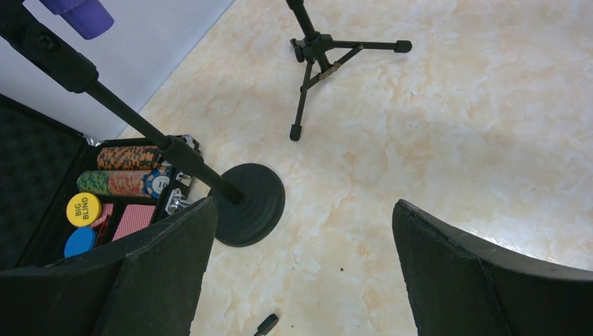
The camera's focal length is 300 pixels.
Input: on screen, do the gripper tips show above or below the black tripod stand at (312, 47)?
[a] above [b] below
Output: b
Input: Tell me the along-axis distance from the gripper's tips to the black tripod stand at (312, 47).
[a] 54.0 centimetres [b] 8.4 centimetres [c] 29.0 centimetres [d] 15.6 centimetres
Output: c
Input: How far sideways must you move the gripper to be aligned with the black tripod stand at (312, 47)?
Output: 1.3 centimetres right
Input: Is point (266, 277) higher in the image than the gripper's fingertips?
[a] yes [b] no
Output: b
